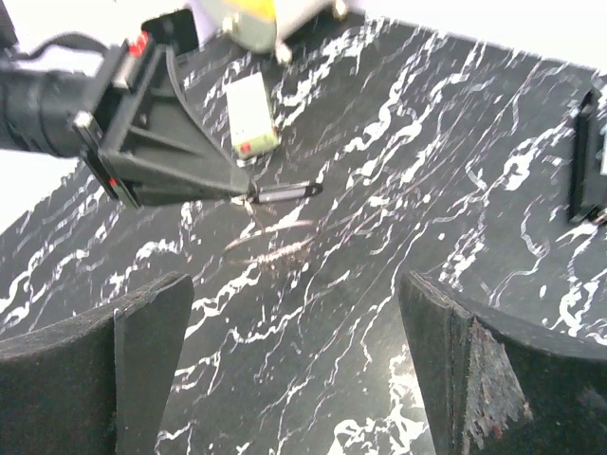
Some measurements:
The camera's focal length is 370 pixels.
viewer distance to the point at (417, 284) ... 0.132 meters
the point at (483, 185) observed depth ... 0.402 meters
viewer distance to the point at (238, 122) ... 0.494 meters
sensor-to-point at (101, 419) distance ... 0.080 meters
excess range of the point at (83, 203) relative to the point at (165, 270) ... 0.095 meters
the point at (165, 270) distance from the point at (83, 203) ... 0.205 meters
